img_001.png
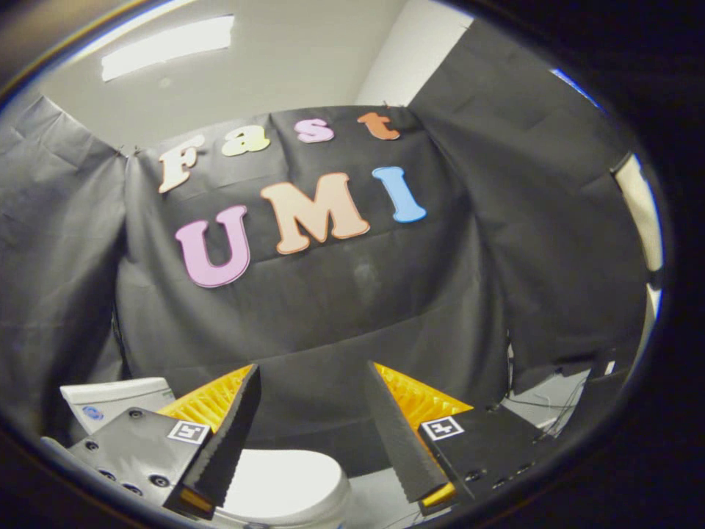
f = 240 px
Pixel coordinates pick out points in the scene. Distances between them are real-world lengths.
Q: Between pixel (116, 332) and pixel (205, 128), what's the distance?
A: Approx. 112.6 centimetres
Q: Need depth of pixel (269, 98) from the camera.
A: Approx. 154.7 centimetres
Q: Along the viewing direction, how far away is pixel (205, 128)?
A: Approx. 82.8 centimetres
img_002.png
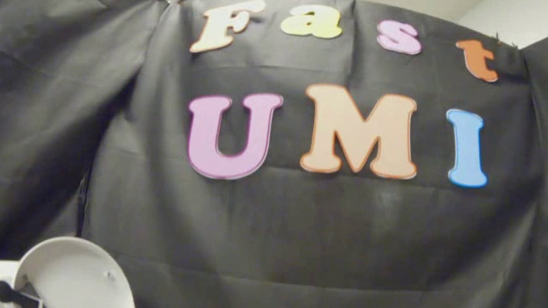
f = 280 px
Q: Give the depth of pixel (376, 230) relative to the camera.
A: Approx. 68.7 centimetres
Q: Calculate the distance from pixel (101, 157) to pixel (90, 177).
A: Approx. 8.7 centimetres
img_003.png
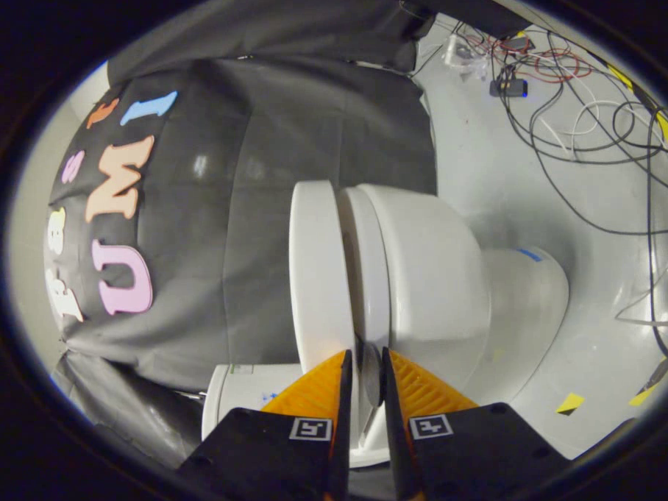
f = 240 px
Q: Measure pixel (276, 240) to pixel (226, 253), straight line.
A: Approx. 15.9 centimetres
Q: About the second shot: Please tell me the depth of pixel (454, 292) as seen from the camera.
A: Approx. 61.2 centimetres
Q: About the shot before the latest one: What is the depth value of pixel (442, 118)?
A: Approx. 79.5 centimetres
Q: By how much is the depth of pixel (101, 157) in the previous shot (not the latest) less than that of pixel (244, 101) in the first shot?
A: 58.9 centimetres
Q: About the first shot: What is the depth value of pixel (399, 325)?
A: Approx. 76.9 centimetres
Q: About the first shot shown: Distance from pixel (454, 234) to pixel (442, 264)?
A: Approx. 18.1 centimetres
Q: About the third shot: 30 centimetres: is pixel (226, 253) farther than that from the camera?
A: Yes
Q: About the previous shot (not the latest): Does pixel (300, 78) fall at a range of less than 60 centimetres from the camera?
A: No
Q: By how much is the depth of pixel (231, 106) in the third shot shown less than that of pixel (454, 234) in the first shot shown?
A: 27.3 centimetres
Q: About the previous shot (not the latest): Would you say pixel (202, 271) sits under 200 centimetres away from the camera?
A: Yes
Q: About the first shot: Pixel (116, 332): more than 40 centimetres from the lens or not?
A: Yes
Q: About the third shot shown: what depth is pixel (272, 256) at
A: Approx. 70.2 centimetres
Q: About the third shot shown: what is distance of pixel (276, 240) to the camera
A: Approx. 70.3 centimetres
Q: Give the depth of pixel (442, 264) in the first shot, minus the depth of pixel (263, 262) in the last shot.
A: 16.8 centimetres
